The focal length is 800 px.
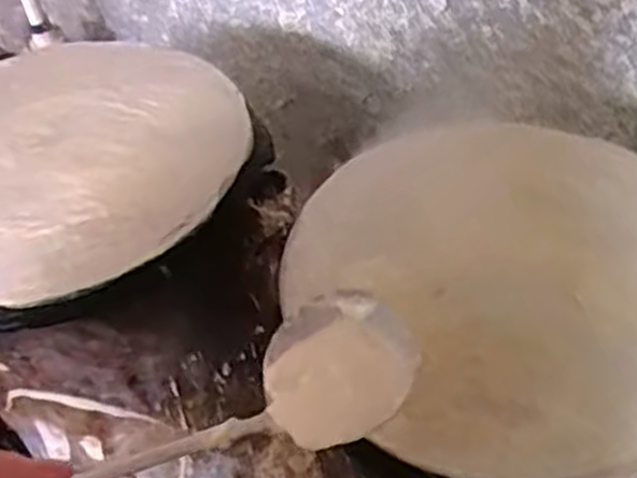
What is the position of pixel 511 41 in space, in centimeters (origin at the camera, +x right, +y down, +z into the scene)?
(26.4, -27.0, 105.8)

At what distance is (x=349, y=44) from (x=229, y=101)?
0.401 metres

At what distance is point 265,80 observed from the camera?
4.316 ft

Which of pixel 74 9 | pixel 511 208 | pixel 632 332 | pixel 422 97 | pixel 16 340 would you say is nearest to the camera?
pixel 632 332

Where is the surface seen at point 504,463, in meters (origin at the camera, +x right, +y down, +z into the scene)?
(0.126, 0.151, 0.542)

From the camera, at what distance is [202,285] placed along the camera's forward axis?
79.1 centimetres

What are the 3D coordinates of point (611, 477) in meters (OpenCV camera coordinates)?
(0.196, 0.159, 0.531)

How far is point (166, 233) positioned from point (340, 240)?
162mm

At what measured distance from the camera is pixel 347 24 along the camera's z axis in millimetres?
1153

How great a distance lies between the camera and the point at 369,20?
1.126 m

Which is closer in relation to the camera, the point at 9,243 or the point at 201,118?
the point at 9,243

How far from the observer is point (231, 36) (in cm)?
128.0

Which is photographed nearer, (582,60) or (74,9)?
(582,60)

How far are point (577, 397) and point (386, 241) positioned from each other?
0.655 ft

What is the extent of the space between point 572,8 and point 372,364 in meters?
0.676

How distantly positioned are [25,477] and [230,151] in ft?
1.498

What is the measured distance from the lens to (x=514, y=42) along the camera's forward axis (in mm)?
1056

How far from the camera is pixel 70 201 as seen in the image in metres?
0.753

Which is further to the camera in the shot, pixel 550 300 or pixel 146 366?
pixel 146 366

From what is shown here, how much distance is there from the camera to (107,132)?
0.812m

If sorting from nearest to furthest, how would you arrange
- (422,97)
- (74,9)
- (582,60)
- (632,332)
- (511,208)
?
(632,332)
(511,208)
(582,60)
(422,97)
(74,9)

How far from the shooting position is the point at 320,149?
4.362 ft

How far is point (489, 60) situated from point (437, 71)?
0.269 feet
